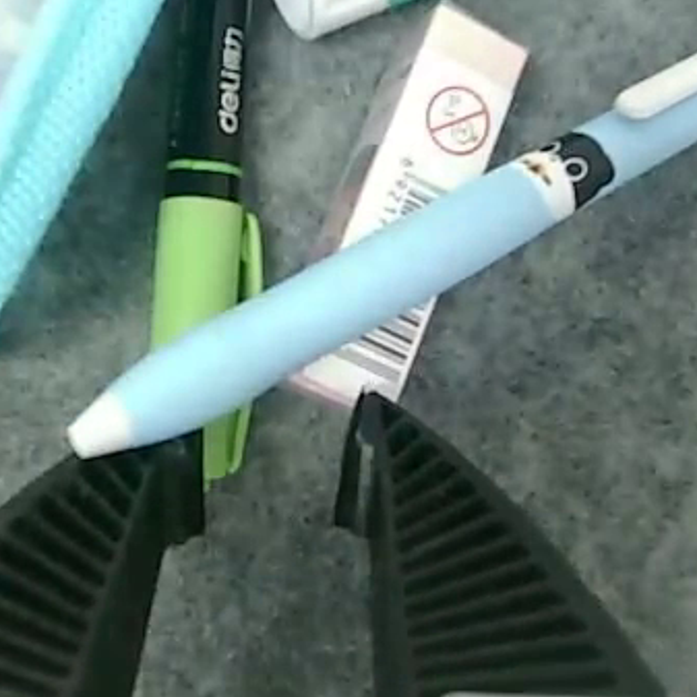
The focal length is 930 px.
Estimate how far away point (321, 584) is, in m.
0.134
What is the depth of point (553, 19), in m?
0.149
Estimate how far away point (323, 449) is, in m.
0.137
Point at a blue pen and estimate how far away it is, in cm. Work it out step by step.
Pixel: (425, 267)
Opposite edges: (440, 197), (480, 269)
Span in the image = √((480 − 440)² + (269 − 197)²) = 82 px
Actual span ≈ 1.1 cm
Depth = focal length × actual span / span in the image = 930 × 1.1 / 82 = 12.5 cm
